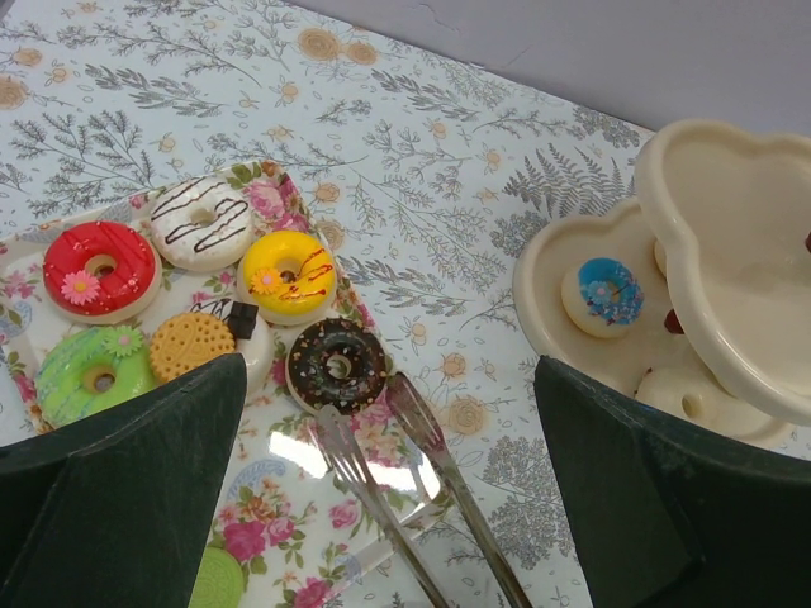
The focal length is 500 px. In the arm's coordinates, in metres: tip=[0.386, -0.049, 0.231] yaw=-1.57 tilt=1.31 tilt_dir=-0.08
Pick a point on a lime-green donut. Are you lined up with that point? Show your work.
Lime-green donut: at (96, 367)
Spot straight below the gripper: (307, 457)
Gap right in the picture ≈ -0.130 m
Gap up in the picture ≈ 0.040 m
Picture right, in the arm's axes = (cos(yaw), sin(yaw)) = (cos(-1.57), sin(-1.57)) = (0.001, -1.000)
Picture up, in the arm's axes = (-sin(yaw), cos(yaw)) = (1.000, 0.001)
Move = gap right × picture right + gap up × picture up = -0.130 × (0.001, -1.000) + 0.040 × (1.000, 0.001) = (0.040, 0.130) m
New position = tip + move = (0.386, -0.049) + (0.040, 0.130) = (0.426, 0.081) m
Distance to move = √(0.040² + 0.130²) = 0.136 m
Lined up (within 0.02 m)? 0.136 ≥ 0.02, so no
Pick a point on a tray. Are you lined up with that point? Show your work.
Tray: at (322, 541)
Spot straight below the gripper: (307, 457)
Gap right in the picture ≈ 0.014 m
Gap up in the picture ≈ -0.051 m
Picture right, in the arm's axes = (cos(yaw), sin(yaw)) = (cos(-1.57), sin(-1.57)) = (0.001, -1.000)
Picture up, in the arm's axes = (-sin(yaw), cos(yaw)) = (1.000, 0.001)
Move = gap right × picture right + gap up × picture up = 0.014 × (0.001, -1.000) + (-0.051) × (1.000, 0.001) = (-0.051, -0.014) m
New position = tip + move = (0.386, -0.049) + (-0.051, -0.014) = (0.335, -0.063) m
Distance to move = √((-0.051)² + (-0.014)²) = 0.053 m
Lined up (within 0.02 m)? 0.053 ≥ 0.02, so no
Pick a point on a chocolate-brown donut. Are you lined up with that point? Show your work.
Chocolate-brown donut: at (331, 338)
Spot straight below the gripper: (307, 457)
Gap right in the picture ≈ 0.006 m
Gap up in the picture ≈ 0.073 m
Picture right, in the arm's axes = (cos(yaw), sin(yaw)) = (cos(-1.57), sin(-1.57)) = (0.001, -1.000)
Picture up, in the arm's axes = (-sin(yaw), cos(yaw)) = (1.000, 0.001)
Move = gap right × picture right + gap up × picture up = 0.006 × (0.001, -1.000) + 0.073 × (1.000, 0.001) = (0.073, -0.006) m
New position = tip + move = (0.386, -0.049) + (0.073, -0.006) = (0.459, -0.055) m
Distance to move = √(0.073² + (-0.006)²) = 0.073 m
Lined up (within 0.02 m)? 0.073 ≥ 0.02, so no
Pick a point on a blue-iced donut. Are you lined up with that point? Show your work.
Blue-iced donut: at (603, 298)
Spot straight below the gripper: (307, 457)
Gap right in the picture ≈ 0.220 m
Gap up in the picture ≈ 0.127 m
Picture right, in the arm's axes = (cos(yaw), sin(yaw)) = (cos(-1.57), sin(-1.57)) = (0.001, -1.000)
Picture up, in the arm's axes = (-sin(yaw), cos(yaw)) = (1.000, 0.001)
Move = gap right × picture right + gap up × picture up = 0.220 × (0.001, -1.000) + 0.127 × (1.000, 0.001) = (0.127, -0.220) m
New position = tip + move = (0.386, -0.049) + (0.127, -0.220) = (0.513, -0.269) m
Distance to move = √(0.127² + (-0.220)²) = 0.254 m
Lined up (within 0.02 m)? 0.254 ≥ 0.02, so no
